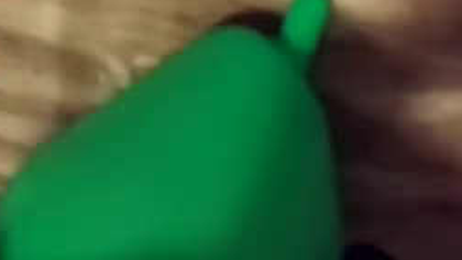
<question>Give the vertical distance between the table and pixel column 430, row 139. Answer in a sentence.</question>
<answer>Relative to the table, the height of pixel column 430, row 139 is 0.0cm.</answer>
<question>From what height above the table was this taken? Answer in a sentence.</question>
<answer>The lens's height over the table is 14.4cm.</answer>
